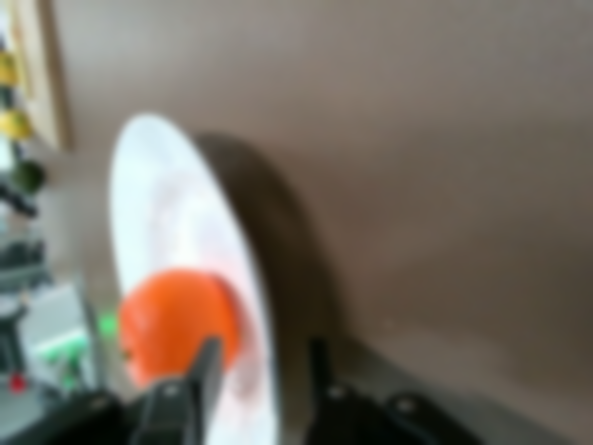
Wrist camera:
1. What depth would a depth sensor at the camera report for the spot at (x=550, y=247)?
roughly 9.8 centimeters
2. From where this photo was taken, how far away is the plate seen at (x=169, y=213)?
roughly 26.4 centimeters
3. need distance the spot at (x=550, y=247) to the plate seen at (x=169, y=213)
roughly 22.4 centimeters
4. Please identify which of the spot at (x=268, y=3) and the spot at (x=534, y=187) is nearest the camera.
the spot at (x=534, y=187)
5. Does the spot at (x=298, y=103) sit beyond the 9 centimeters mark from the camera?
yep
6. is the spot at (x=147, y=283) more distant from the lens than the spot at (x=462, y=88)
yep
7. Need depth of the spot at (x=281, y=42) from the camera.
roughly 16.3 centimeters
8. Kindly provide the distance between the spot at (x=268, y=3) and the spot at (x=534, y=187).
roughly 13.0 centimeters
